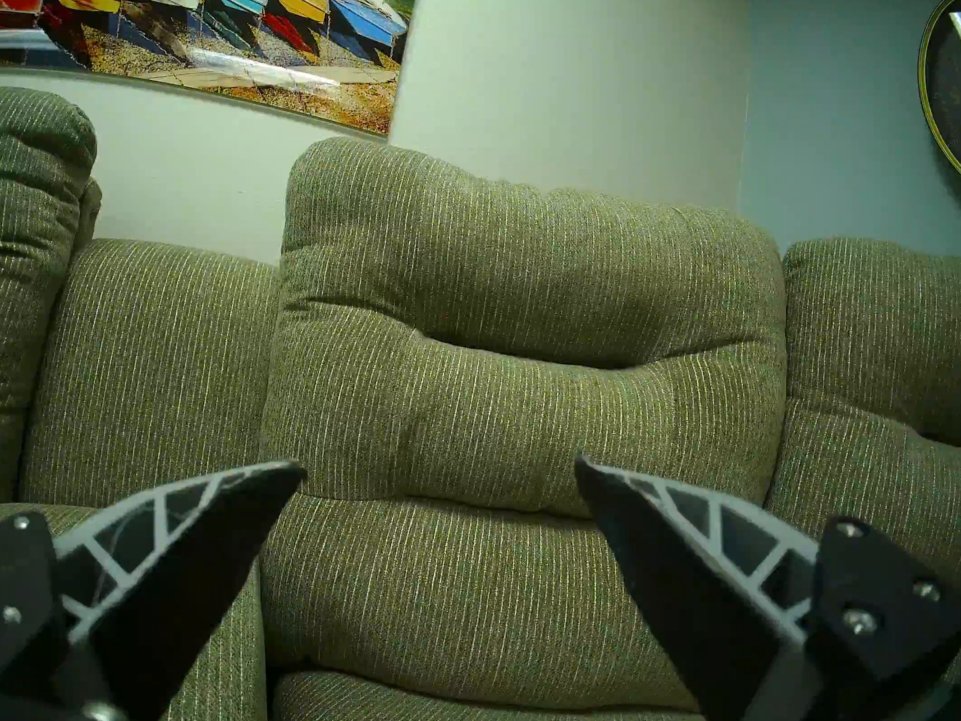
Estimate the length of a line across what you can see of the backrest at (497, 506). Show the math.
Physical size: about 61.6 cm
Edges: (463, 697), (555, 192)
Size in the image = sqrt((555 - 463)^2 + (697 - 192)^2) = 513 px
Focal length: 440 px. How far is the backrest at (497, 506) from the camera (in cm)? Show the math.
Distance from the camera = focal length * physical size / size in the image = 440 * 61.6 / 513 = 52.8 cm
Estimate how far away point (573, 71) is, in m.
1.041
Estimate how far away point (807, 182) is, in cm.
102.9
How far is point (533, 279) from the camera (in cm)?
53.7
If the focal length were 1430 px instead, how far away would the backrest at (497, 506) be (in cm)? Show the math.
Distance from the camera = focal length * physical size / size in the image = 1430 * 61.6 / 513 = 171.7 cm
